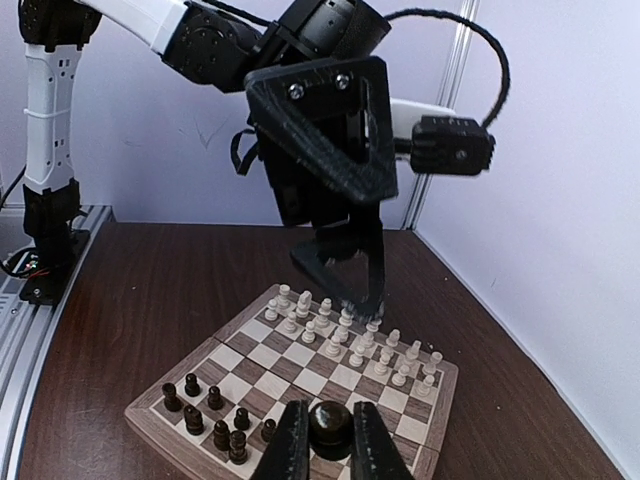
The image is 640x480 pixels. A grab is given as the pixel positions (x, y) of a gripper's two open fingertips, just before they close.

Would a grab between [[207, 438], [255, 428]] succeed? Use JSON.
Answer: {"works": false, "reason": "slips"}

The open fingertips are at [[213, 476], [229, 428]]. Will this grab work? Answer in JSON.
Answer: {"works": false, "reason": "blocked"}

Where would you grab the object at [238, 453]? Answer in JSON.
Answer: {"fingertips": [[217, 451], [257, 453]]}

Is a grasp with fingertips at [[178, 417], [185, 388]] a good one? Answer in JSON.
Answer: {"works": false, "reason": "blocked"}

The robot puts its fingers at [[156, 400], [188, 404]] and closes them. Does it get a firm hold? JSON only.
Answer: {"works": true}

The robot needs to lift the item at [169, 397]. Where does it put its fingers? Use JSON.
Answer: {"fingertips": [[161, 410], [183, 393]]}

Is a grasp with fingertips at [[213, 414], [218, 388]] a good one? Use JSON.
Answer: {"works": true}

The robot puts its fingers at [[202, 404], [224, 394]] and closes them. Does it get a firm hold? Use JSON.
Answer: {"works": true}

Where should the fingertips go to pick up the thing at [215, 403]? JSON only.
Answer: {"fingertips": [[205, 389], [225, 413]]}

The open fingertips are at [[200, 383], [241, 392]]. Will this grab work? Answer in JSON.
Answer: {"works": false, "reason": "misses"}

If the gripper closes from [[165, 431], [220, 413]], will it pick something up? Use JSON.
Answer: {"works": true}

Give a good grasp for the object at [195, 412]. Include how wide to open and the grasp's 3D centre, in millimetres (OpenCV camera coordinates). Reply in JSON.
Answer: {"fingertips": [[173, 418], [216, 431]], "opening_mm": 43, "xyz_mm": [-120, 173, 264]}

